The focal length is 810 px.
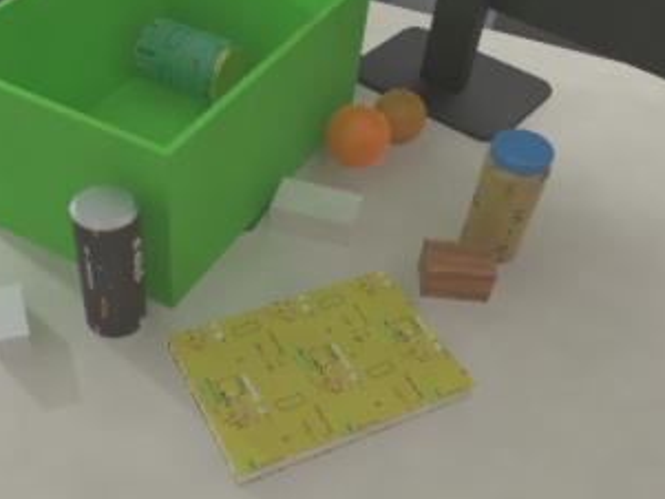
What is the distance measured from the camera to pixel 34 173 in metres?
0.69

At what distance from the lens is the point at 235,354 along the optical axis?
0.67 metres

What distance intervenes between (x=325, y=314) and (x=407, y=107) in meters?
0.30

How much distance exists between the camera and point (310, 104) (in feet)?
2.76

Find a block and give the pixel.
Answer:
(314, 210)

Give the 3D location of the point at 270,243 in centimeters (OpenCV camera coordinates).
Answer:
(-6.2, -0.5, 79.9)

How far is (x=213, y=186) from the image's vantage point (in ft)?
2.29

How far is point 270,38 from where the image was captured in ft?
3.15

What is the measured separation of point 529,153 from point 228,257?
0.954 ft

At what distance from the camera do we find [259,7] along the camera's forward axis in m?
0.94

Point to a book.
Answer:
(314, 374)

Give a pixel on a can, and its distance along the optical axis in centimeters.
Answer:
(109, 259), 61.8 centimeters

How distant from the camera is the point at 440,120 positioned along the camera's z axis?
3.225 feet

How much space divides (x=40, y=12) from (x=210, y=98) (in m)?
0.21

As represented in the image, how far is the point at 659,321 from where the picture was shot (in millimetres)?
786

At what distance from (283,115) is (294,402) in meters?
0.29

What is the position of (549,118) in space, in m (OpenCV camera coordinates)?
(0.261, -0.158, 1.023)
